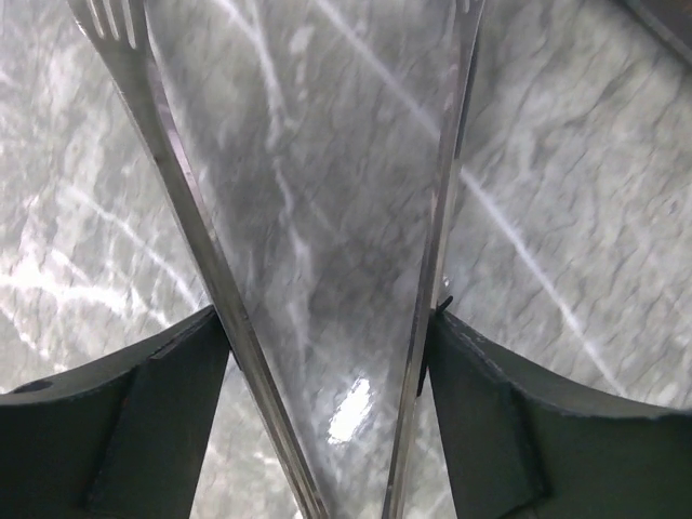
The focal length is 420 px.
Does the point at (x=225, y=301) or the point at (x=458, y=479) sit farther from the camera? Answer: point at (x=225, y=301)
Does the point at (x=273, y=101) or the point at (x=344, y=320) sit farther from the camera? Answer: point at (x=344, y=320)
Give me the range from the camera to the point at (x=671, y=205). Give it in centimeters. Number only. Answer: 14.3
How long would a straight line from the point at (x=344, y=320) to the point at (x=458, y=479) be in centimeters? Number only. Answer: 6.6
